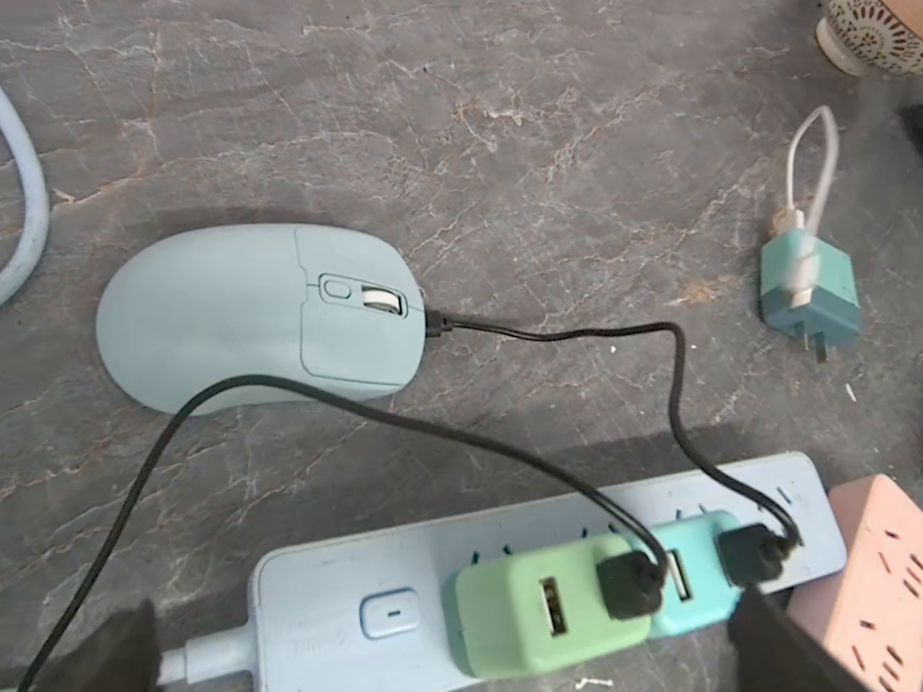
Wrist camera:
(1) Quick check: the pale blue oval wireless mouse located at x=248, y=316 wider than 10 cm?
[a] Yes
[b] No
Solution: [b]
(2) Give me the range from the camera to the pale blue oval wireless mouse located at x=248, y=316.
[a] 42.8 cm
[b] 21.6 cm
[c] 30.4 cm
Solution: [b]
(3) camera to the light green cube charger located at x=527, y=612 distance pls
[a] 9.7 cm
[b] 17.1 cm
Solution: [b]
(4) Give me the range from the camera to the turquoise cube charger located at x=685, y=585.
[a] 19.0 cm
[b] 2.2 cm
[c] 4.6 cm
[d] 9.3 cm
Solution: [a]
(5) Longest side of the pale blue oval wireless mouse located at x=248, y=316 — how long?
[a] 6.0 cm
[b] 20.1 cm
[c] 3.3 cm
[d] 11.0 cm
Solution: [d]
